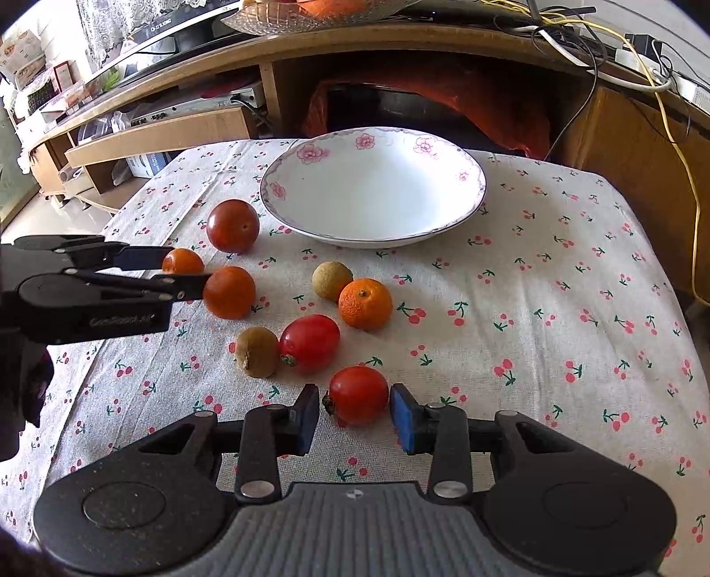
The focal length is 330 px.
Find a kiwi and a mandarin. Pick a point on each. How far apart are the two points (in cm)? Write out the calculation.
Kiwi: pixel (256, 350), depth: about 17.0 cm
Mandarin: pixel (365, 302), depth: about 18.2 cm
Offset across the image: about 6.4 cm
Depth offset = 18.2 - 17.0 = 1.2 cm
Straight-line distance = sqrt(offset across the image^2 + depth offset^2) = sqrt(6.4^2 + 1.2^2) = 6.5 cm
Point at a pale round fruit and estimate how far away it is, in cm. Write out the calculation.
Position in the image: (333, 281)
Edges: (319, 296), (341, 263)
Span in the image = sqrt((341 - 319)^2 + (296 - 263)^2) = 40 px
Physical span: about 2.5 cm
Distance = focal length * physical span / span in the image = 330 * 2.5 / 40 = 20.6 cm
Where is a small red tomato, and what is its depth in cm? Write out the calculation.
Position in the image: (359, 392)
Edges: (356, 365), (358, 426)
Span in the image = sqrt((358 - 356)^2 + (426 - 365)^2) = 61 px
Physical span: about 2.9 cm
Distance = focal length * physical span / span in the image = 330 * 2.9 / 61 = 15.7 cm
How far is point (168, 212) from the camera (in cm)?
29.2
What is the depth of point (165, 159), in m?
0.579
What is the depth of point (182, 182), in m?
0.328
